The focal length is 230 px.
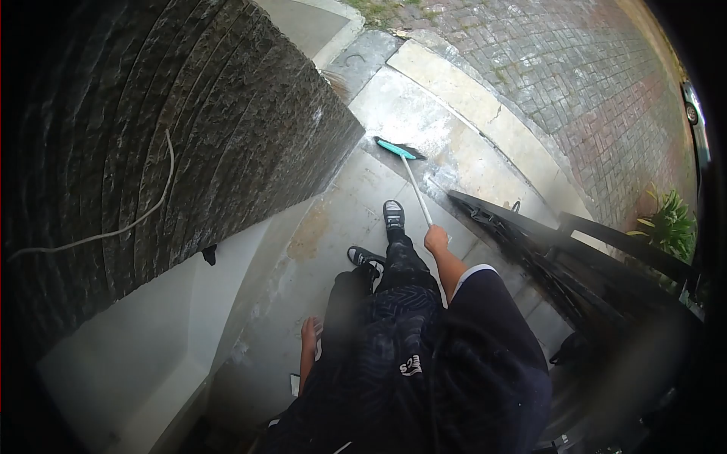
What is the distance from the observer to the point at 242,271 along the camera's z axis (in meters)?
0.884

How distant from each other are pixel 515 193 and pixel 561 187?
0.518m

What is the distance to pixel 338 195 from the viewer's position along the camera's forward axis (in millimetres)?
1397

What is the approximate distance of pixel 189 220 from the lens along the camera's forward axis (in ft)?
1.044

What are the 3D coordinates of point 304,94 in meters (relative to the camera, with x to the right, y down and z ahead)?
(-0.117, -0.262, 0.423)

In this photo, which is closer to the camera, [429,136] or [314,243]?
[429,136]

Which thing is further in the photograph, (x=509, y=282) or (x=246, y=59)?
(x=509, y=282)

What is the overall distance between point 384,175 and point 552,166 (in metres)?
1.319

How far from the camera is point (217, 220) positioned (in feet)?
1.356

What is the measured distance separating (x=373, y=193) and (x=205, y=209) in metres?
1.056

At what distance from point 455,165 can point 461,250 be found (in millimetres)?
529

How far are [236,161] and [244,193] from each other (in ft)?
0.414

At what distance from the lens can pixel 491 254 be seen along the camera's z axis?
132.4 cm

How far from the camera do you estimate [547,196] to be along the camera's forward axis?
1.316m

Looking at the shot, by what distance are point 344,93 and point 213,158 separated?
117.8 centimetres

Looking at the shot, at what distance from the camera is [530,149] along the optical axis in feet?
4.221

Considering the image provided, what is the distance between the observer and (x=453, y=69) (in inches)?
49.54

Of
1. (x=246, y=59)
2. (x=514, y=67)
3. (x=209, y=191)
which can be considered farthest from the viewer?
(x=514, y=67)

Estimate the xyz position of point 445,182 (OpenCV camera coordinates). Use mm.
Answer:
(500, -227, 1304)

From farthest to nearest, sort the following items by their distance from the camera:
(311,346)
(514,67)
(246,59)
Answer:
1. (514,67)
2. (311,346)
3. (246,59)

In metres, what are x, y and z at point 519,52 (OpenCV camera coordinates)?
(1.302, -1.390, 1.185)

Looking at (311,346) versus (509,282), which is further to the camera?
(509,282)

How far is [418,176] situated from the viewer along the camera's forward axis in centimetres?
130.7
